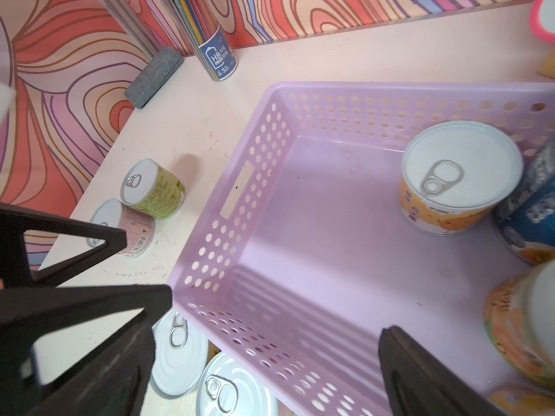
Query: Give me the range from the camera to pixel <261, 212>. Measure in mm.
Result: 317
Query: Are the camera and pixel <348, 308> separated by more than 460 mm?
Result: No.
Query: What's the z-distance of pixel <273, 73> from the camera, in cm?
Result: 43.1
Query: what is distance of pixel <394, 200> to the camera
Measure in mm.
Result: 260
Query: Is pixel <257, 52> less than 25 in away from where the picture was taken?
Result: Yes.
